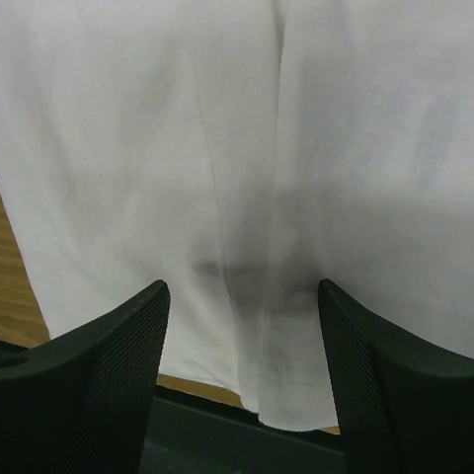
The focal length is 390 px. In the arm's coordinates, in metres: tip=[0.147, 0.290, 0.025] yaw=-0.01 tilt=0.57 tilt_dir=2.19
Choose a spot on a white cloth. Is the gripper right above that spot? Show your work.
White cloth: pixel (240, 152)
Going straight down, the gripper lands at: (250, 279)
Gap right in the image: about -0.004 m
Gap up in the image: about 0.051 m
Image right, in the arm's axes = (cos(yaw), sin(yaw)) = (cos(-0.01), sin(-0.01)) = (1.000, -0.010)
Image up, in the arm's axes = (-sin(yaw), cos(yaw)) = (0.010, 1.000)
Move = gap right * image right + gap up * image up = -0.004 * (1.000, -0.010) + 0.051 * (0.010, 1.000) = (-0.003, 0.051) m
Goal = tip + move = (0.147, 0.290) + (-0.003, 0.051) = (0.144, 0.341) m
Distance to move = sqrt((-0.003)^2 + 0.051^2) = 0.051 m
Lined up (within 0.02 m)? 0.051 >= 0.02, so no
